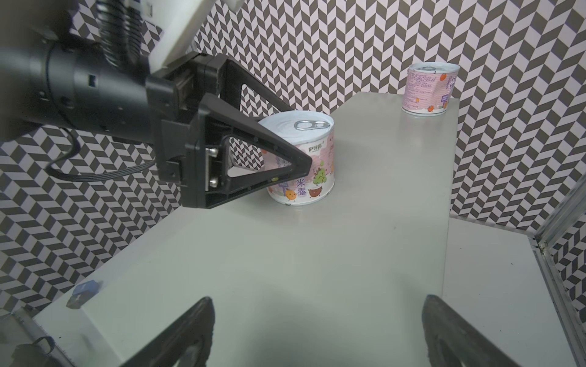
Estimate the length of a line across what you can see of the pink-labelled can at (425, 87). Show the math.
Actual span ≈ 6.6 cm
Opposite edges: (406, 85), (451, 91)
Span in the image = √((451 - 406)² + (91 - 85)²) = 45 px
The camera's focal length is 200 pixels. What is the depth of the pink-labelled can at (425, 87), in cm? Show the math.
Depth = focal length · actual span / span in the image = 200 · 6.6 / 45 = 29.3 cm
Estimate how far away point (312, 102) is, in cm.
67.3
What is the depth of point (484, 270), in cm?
49.4
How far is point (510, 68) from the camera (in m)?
0.43
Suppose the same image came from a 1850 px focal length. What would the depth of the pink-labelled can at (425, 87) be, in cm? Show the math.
Depth = focal length · actual span / span in the image = 1850 · 6.6 / 45 = 271.3 cm
